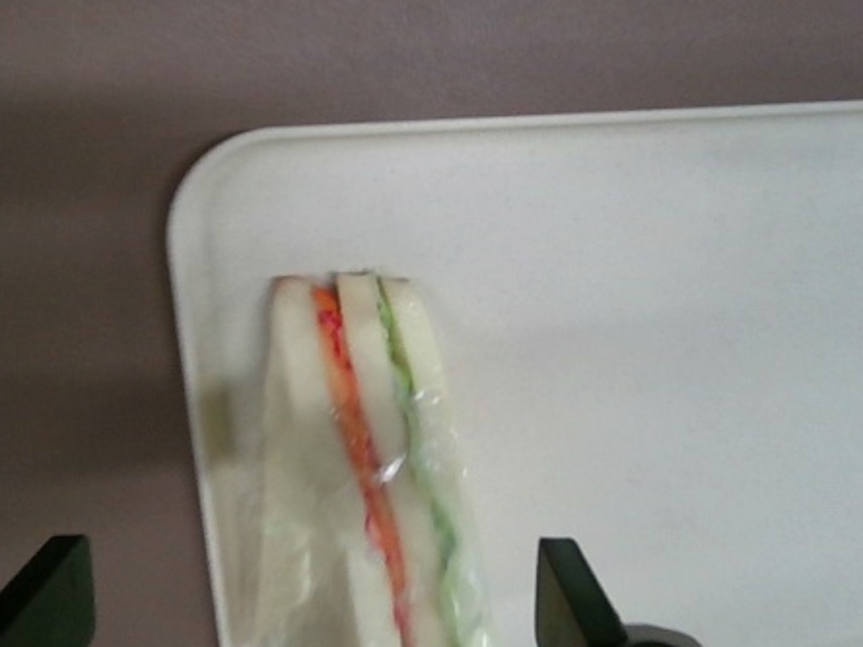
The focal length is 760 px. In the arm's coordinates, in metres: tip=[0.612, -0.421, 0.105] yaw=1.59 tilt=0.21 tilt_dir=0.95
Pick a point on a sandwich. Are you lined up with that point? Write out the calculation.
Sandwich: at (370, 511)
Going straight down, the gripper lands at: (294, 405)
Gap right in the image ~ 0.019 m
Gap up in the image ~ -0.021 m
Image right, in the arm's axes = (cos(yaw), sin(yaw)) = (cos(1.59), sin(1.59)) = (-0.019, 1.000)
Image up, in the arm's axes = (-sin(yaw), cos(yaw)) = (-1.000, -0.019)
Move = gap right * image right + gap up * image up = 0.019 * (-0.019, 1.000) + (-0.021) * (-1.000, -0.019) = (0.021, 0.019) m
Goal = tip + move = (0.612, -0.421) + (0.021, 0.019) = (0.633, -0.402) m
Distance to move = sqrt(0.021**2 + 0.019**2) = 0.028 m
Lined up (within 0.02 m)? 0.028 >= 0.02, so no
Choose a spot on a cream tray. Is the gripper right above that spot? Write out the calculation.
Cream tray: at (760, 333)
Going straight down, the gripper lands at: (294, 405)
Gap right in the image ~ 0.182 m
Gap up in the image ~ 0.003 m
Image right, in the arm's axes = (cos(yaw), sin(yaw)) = (cos(1.59), sin(1.59)) = (-0.019, 1.000)
Image up, in the arm's axes = (-sin(yaw), cos(yaw)) = (-1.000, -0.019)
Move = gap right * image right + gap up * image up = 0.182 * (-0.019, 1.000) + 0.003 * (-1.000, -0.019) = (-0.006, 0.182) m
Goal = tip + move = (0.612, -0.421) + (-0.006, 0.182) = (0.606, -0.239) m
Distance to move = sqrt((-0.006)**2 + 0.182**2) = 0.182 m
Lined up (within 0.02 m)? 0.182 >= 0.02, so no
